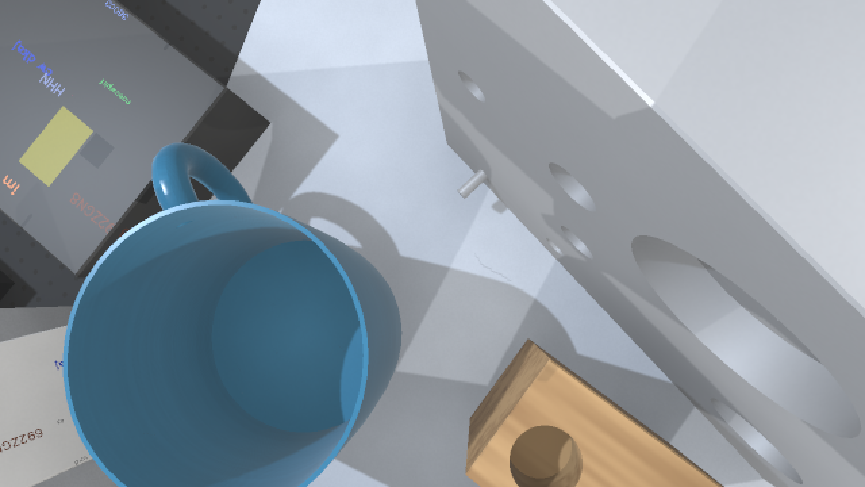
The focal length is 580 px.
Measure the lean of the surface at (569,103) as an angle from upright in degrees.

0

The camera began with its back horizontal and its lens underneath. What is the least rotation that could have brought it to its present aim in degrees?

7

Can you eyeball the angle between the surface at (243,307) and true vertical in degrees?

90

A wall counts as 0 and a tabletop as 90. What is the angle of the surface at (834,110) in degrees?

90

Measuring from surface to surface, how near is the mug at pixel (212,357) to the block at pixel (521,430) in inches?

1.2

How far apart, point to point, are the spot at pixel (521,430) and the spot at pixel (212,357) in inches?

5.1

